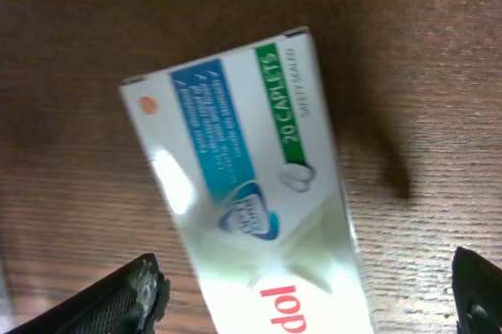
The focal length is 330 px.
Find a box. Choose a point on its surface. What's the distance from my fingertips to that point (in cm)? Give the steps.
Where the fingertips would meet: pixel (292, 272), depth ~ 9.5 cm
Box: pixel (229, 111), depth ~ 8.3 cm
Forward = object depth - fingertip depth = 8.3 - 9.5 = -1.2 cm
Right of the fingertips ~ -1.6 cm
Down from the fingertips ~ -4.6 cm
Total distance = sqrt(forward**2 + right**2 + down**2) = sqrt((-1.2)**2 + (-1.6)**2 + (-4.6)**2) = 5.0 cm
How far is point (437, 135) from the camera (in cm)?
10.9
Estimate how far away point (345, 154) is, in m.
0.11
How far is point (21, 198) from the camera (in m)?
0.12
